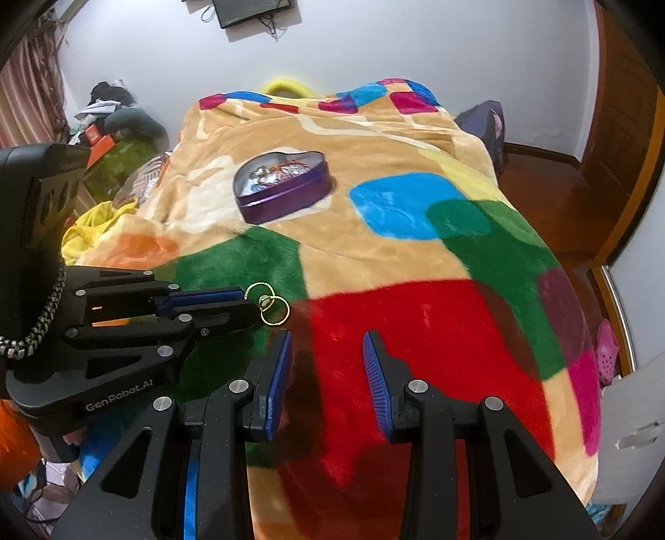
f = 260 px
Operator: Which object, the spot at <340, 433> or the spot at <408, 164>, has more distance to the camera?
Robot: The spot at <408, 164>.
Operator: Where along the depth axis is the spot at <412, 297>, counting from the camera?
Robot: ~14.0 cm.
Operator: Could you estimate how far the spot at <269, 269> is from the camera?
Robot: ~18.3 cm.
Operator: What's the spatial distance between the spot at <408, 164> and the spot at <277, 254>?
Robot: ~17.1 cm.
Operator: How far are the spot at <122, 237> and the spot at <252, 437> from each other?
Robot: ~28.2 cm.
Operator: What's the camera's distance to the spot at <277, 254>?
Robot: ~18.5 cm.
